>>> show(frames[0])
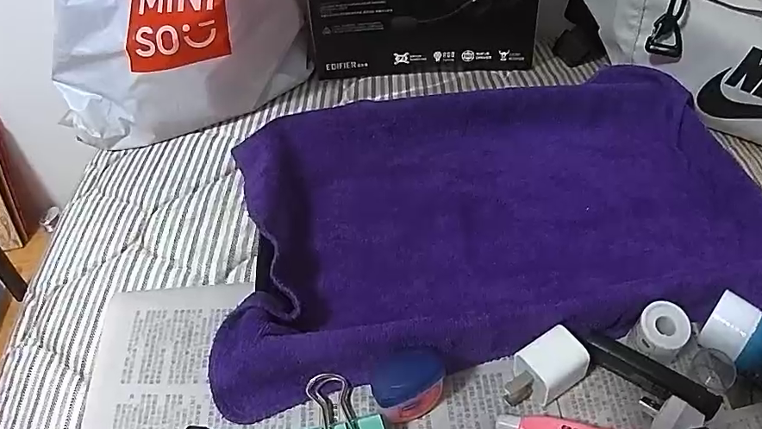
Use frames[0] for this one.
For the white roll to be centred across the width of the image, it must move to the left.
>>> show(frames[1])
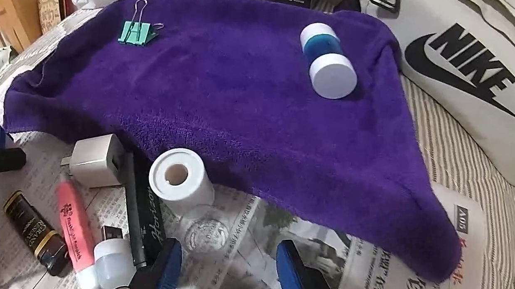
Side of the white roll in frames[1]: left.
